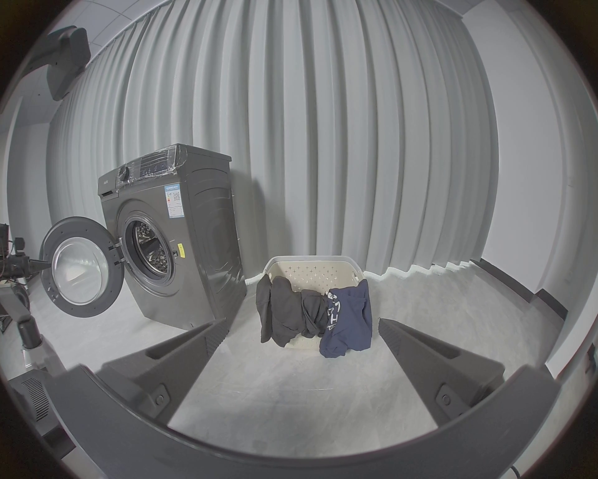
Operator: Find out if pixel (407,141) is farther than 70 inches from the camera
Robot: no
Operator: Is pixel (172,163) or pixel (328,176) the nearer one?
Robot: pixel (172,163)
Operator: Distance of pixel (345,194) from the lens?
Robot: 39.3 inches
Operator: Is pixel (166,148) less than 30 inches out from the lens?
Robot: yes
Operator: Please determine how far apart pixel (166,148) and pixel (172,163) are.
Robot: 2.7 inches
